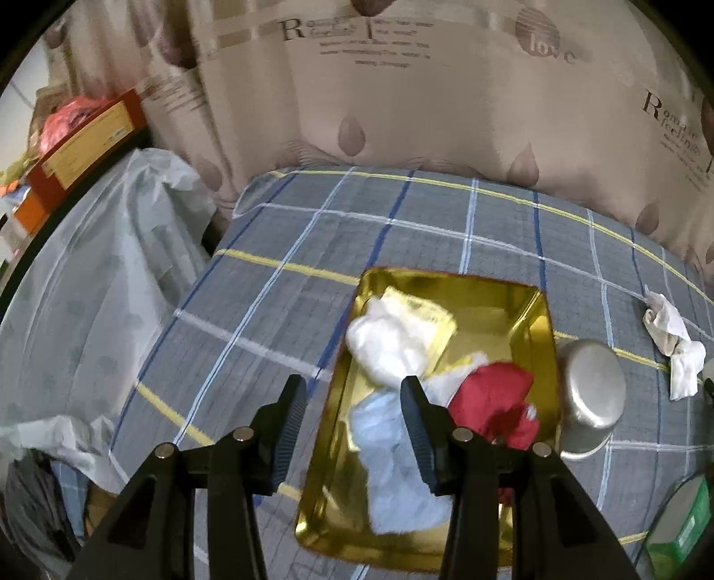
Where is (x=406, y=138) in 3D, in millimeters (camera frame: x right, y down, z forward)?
(86, -267, 368)

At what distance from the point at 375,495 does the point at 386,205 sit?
34.7 centimetres

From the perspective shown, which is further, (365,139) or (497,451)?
(365,139)

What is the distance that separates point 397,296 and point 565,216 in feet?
1.065

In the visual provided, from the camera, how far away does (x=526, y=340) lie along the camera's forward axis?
0.223 metres

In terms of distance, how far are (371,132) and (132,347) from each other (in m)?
0.751

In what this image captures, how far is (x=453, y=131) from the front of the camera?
1.057 ft

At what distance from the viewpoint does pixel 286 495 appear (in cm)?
18.3

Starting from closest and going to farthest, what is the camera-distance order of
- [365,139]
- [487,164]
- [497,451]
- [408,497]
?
1. [497,451]
2. [408,497]
3. [487,164]
4. [365,139]

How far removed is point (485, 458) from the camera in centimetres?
6.2

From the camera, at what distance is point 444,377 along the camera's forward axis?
0.182m

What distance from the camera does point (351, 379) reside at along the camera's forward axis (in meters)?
0.234

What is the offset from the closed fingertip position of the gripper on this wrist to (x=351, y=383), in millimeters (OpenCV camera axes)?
(0, 31, 102)

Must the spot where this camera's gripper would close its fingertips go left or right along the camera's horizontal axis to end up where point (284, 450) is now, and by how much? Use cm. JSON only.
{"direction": "left", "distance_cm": 2.2}

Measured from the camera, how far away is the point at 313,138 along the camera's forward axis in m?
0.429

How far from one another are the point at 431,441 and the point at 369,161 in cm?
46.3

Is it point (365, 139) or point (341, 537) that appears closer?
point (341, 537)

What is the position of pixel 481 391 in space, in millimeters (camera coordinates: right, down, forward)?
(79, 51, 148)

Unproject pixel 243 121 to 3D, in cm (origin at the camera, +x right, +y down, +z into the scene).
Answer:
(-18.4, -31.5, 35.8)

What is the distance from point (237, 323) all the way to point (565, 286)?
1.286 ft

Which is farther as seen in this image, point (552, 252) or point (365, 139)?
point (365, 139)

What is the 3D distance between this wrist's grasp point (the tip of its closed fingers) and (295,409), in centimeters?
3.8

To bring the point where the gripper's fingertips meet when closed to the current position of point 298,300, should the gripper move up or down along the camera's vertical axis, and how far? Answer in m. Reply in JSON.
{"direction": "up", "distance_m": 0.042}

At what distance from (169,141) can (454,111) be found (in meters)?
0.667

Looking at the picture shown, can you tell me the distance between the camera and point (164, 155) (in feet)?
1.693

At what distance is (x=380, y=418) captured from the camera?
18.5 cm

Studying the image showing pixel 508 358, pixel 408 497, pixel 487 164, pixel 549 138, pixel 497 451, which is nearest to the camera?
pixel 497 451
